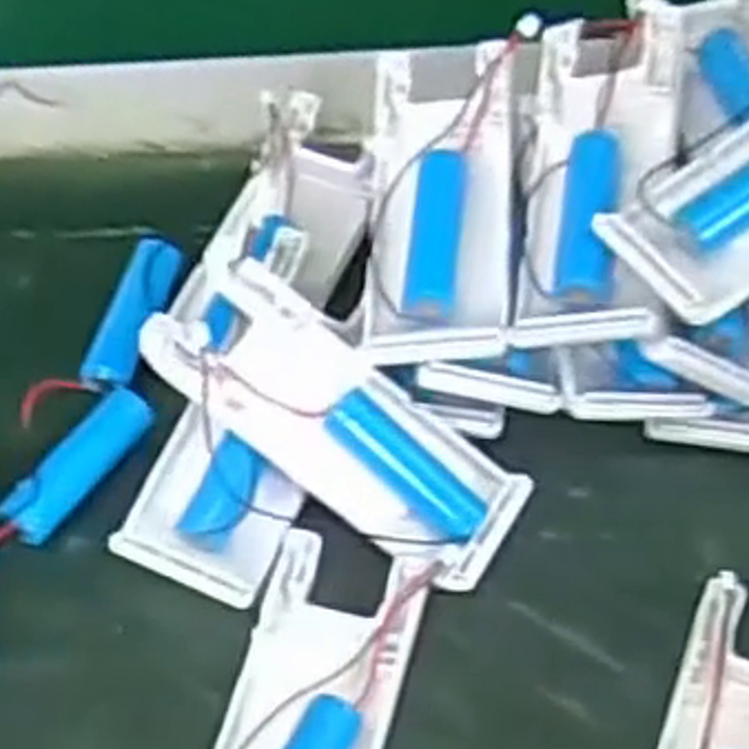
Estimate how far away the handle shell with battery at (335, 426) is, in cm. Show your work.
Edge pixels: (176, 298), (494, 555)
Physical size ≈ 10.8 cm
Size in pixels = √((494 - 176)² + (555 - 298)²) = 409 px
Focal length ≈ 1380 px
Depth = focal length · physical size / size in pixels = 1380 · 10.8 / 409 = 36.4 cm
